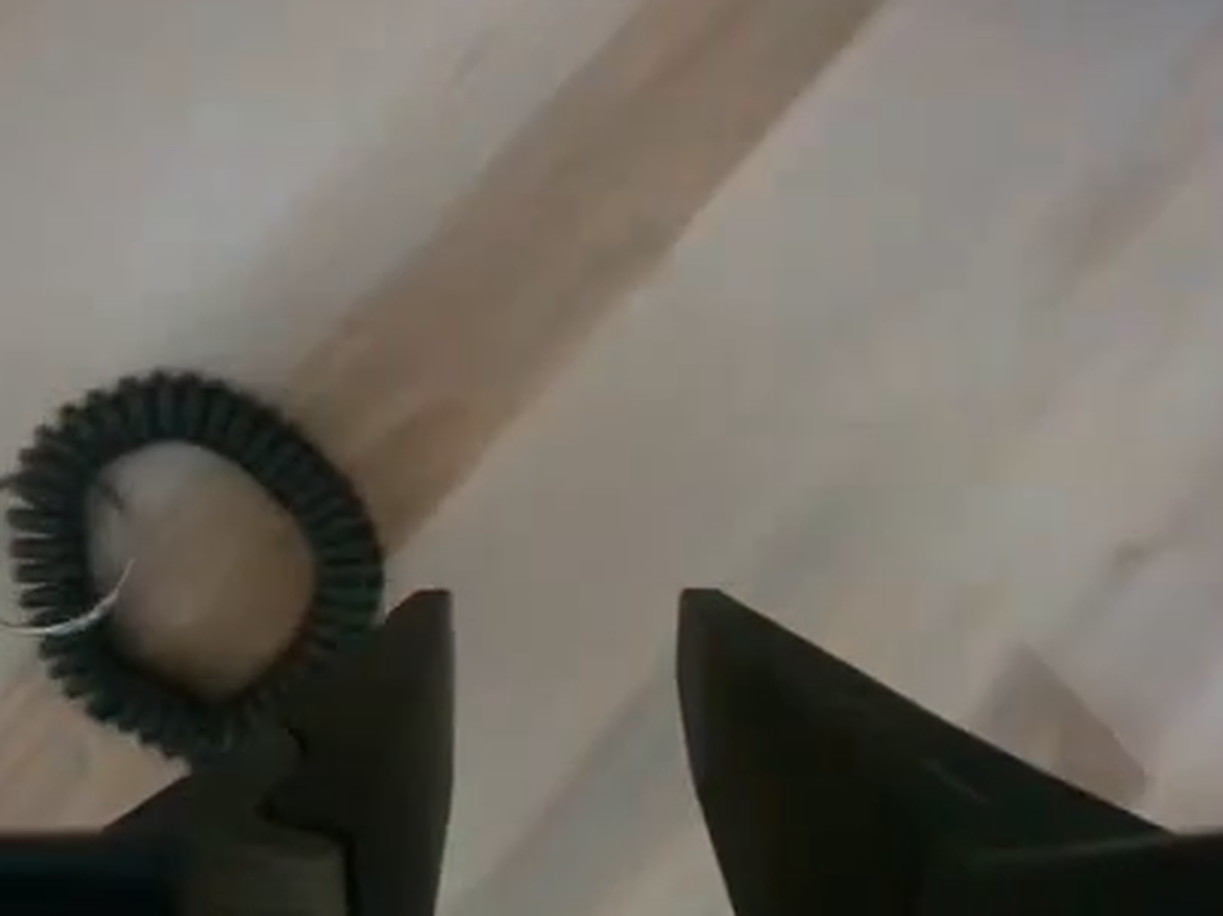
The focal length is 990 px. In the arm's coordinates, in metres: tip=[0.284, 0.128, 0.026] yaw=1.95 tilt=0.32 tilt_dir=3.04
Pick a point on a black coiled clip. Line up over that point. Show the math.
Black coiled clip: pixel (171, 577)
Where the gripper would land: (513, 565)
Error right in the image ≈ -0.051 m
Error up in the image ≈ 0.000 m
Image right, in the arm's axes = (cos(yaw), sin(yaw)) = (cos(1.95), sin(1.95)) = (-0.370, 0.929)
Image up, in the arm's axes = (-sin(yaw), cos(yaw)) = (-0.929, -0.370)
Move = error right × image right + error up × image up = -0.051 × (-0.370, 0.929) + 0.000 × (-0.929, -0.370) = (0.019, -0.047) m
New position = tip + move = (0.284, 0.128) + (0.019, -0.047) = (0.303, 0.081) m
Distance to move = √(0.019² + (-0.047)²) = 0.051 m
Lined up before moving (within 0.02 m)? 0.051 ≥ 0.02, so no
